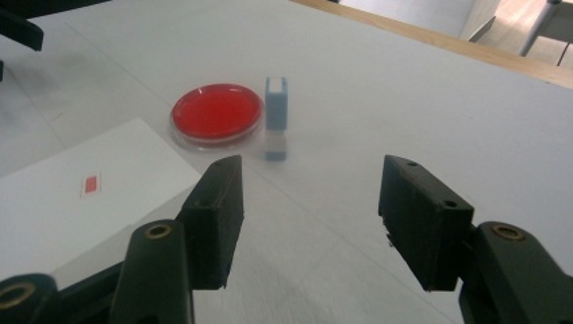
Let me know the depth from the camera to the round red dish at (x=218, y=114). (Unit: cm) 25.1 cm
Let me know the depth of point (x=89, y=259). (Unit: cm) 17.2 cm
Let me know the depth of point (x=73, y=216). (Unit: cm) 19.3 cm
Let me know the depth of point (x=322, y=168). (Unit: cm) 22.3 cm
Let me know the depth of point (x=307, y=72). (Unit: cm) 32.5 cm
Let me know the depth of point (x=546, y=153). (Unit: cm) 23.5 cm
